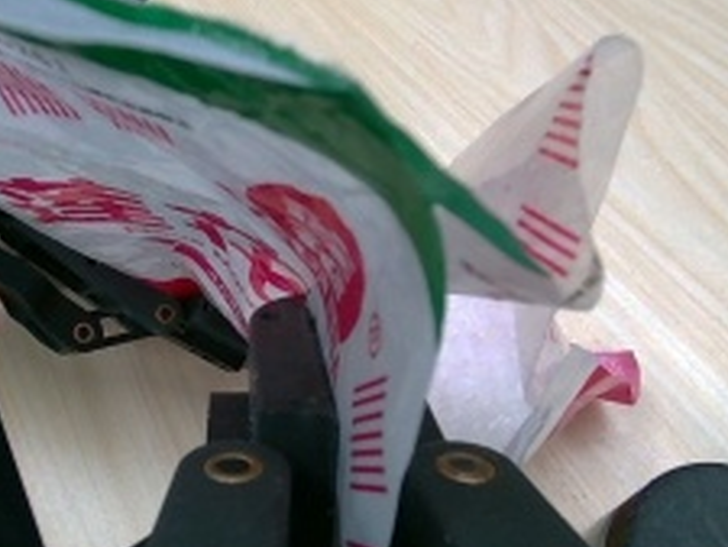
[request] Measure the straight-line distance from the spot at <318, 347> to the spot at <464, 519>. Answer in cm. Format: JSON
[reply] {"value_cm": 3.4}
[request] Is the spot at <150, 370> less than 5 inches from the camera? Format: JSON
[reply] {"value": false}
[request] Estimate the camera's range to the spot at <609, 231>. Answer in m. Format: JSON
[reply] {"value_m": 0.261}
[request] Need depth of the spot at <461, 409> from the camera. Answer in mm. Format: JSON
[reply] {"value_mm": 228}
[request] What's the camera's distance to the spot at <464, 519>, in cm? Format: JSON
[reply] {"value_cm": 6.6}
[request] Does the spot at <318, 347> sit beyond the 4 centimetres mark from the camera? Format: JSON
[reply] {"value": true}
